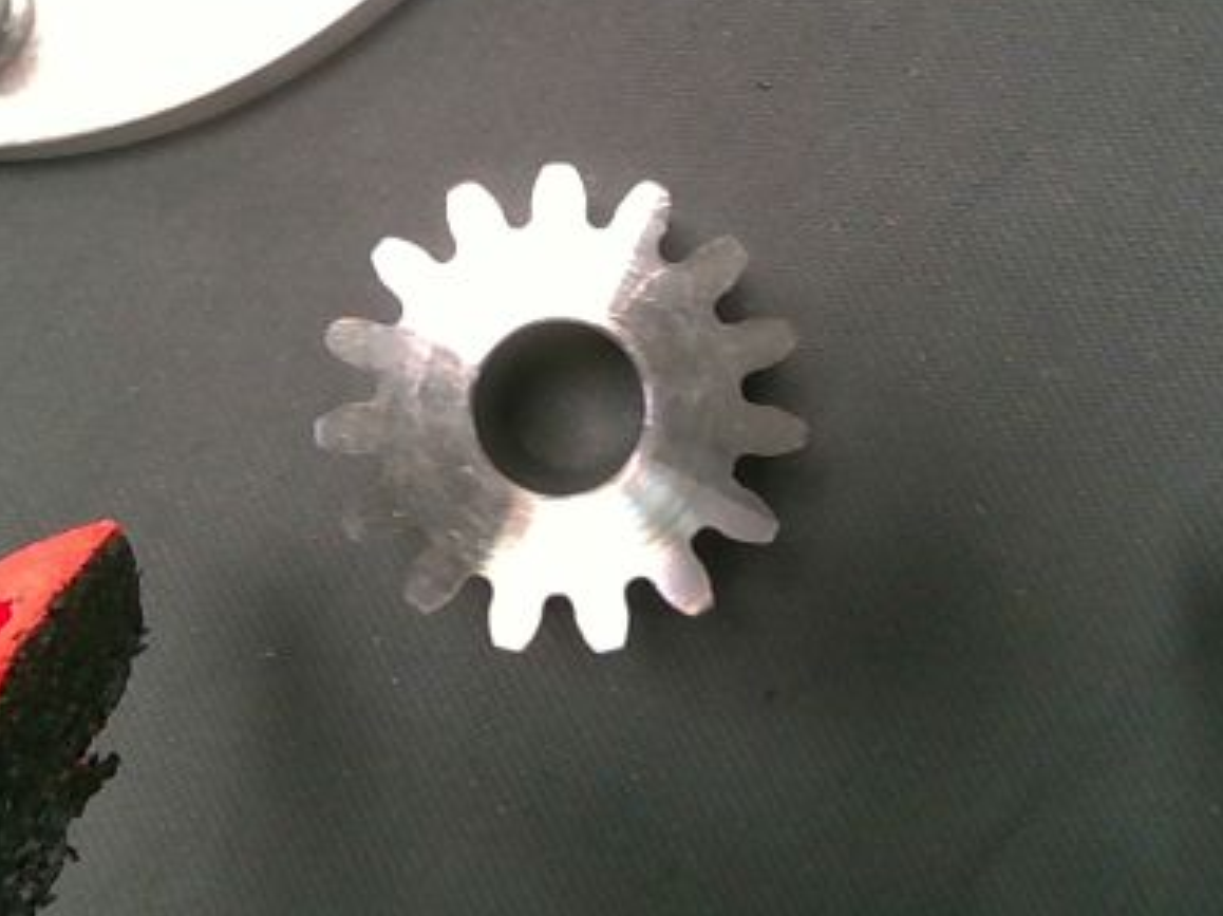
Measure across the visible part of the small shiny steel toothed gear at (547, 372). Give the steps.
Real size ≈ 4.0 cm
Edges: (446, 196), (682, 609)
Apparent size = √((682 - 446)² + (609 - 196)²) = 476 px
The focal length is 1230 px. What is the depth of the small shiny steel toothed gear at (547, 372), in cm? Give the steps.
Depth = focal length · real size / apparent size = 1230 · 4.0 / 476 = 10.3 cm
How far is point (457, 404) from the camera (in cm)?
10.4
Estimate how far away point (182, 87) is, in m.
0.12
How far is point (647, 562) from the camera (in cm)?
10.3
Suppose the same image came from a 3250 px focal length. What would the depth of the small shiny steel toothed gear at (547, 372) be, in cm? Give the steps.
Depth = focal length · real size / apparent size = 3250 · 4.0 / 476 = 27.3 cm
